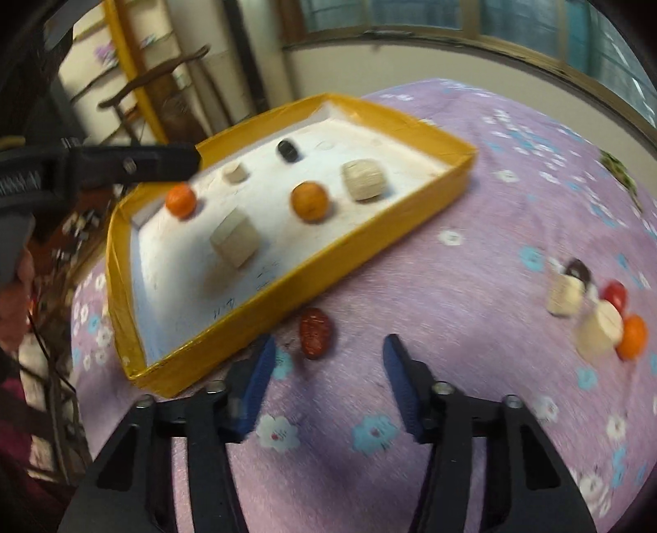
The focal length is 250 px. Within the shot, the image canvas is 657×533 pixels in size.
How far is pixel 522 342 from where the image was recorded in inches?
4.55

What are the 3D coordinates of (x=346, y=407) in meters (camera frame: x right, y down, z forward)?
(0.011, 0.070, 0.118)

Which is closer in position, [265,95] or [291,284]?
[291,284]

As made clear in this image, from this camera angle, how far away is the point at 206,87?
126.8cm

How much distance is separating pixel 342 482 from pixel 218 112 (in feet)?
6.690

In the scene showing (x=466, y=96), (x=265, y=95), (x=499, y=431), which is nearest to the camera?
(x=499, y=431)

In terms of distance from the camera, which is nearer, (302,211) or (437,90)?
(302,211)

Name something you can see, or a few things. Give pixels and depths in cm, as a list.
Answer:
- red date (315, 333): 13.2 cm
- yellow tray (262, 293): 12.0 cm

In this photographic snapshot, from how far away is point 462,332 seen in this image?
12.9 centimetres

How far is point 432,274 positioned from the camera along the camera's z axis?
0.510 feet

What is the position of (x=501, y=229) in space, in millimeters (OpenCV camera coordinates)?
(141, -36, 166)

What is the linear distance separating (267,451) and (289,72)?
2162mm

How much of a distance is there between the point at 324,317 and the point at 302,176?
6.09 inches

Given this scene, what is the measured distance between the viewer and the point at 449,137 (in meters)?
0.188

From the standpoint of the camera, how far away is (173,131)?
660mm

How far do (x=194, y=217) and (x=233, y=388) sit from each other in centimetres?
20.4

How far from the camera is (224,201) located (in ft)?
0.758

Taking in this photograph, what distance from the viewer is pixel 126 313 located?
14.3cm
